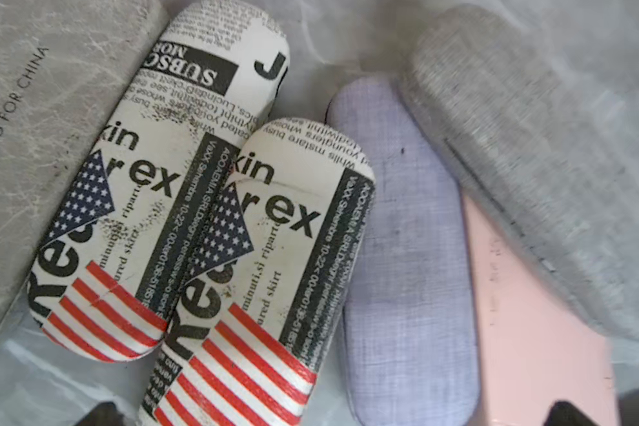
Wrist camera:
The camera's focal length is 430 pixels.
I'd like to know the width of the flag-print case located at (126, 230). Roughly is fine. Reply in plain English.
Answer:
0.06 m
The flag-print case located at (126, 230) and the pink case located at (543, 356): distance? Roughly is fine. Reply in plain English.
Answer:
Roughly 0.19 m.
How long is the flag-print case located at (126, 230)? Roughly is fine. Reply in plain English.
Answer:
Roughly 0.15 m at its longest.
Order the pink case located at (543, 356) and the flag-print case located at (126, 230) by distance to the camera: which is closest? Reply in plain English.
Answer:
That's the flag-print case.
